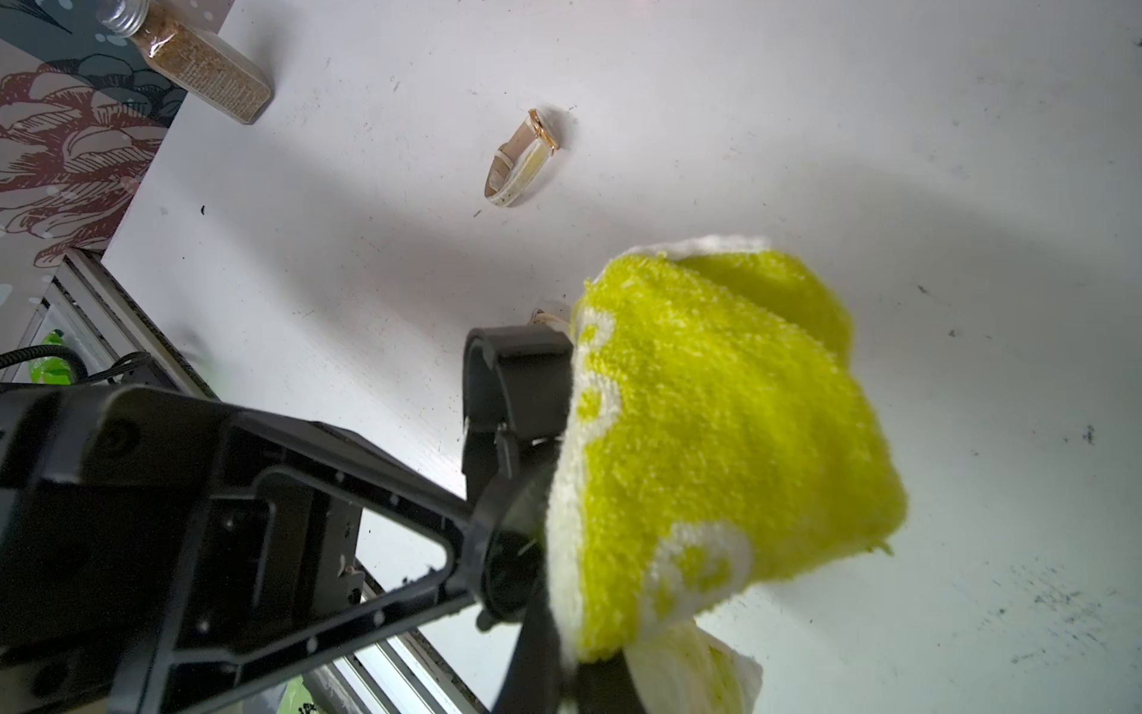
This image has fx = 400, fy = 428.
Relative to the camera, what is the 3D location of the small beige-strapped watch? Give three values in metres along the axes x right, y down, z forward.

(-0.036, -0.140, 0.309)

